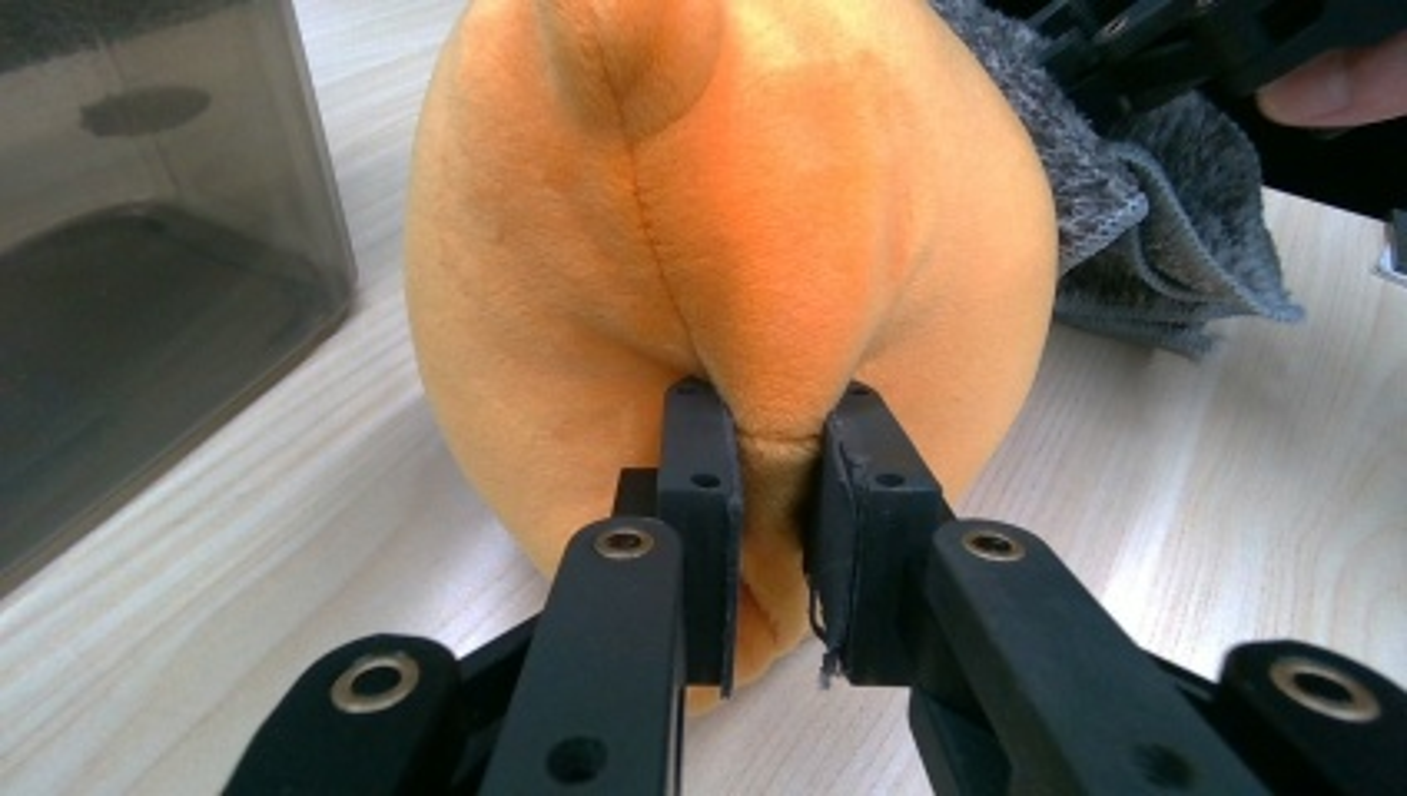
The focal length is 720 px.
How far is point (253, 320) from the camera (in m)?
0.188
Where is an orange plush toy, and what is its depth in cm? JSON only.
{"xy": [731, 190], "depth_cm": 8.1}
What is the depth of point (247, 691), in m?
0.144
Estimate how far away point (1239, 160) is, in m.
0.174
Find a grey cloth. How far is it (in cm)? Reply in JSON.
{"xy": [1169, 263], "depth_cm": 17.4}
